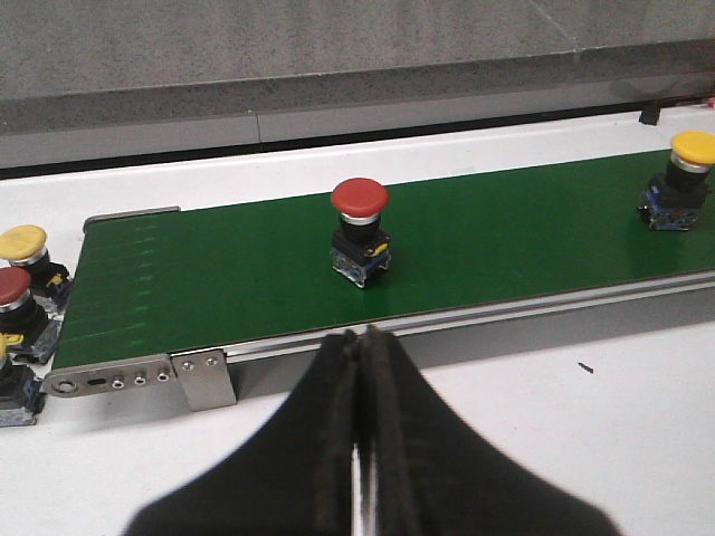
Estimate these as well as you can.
Against the yellow cap at (20, 242), is the green conveyor belt at (172, 281) positioned right or left in this shot? right
Is the width of the red button at (359, 198) under 2 centimeters? Write 1 for yes and 0 for no. 0
To place the red button at (359, 198) at the green conveyor belt at (172, 281), would a person move it down or up in the picture? down
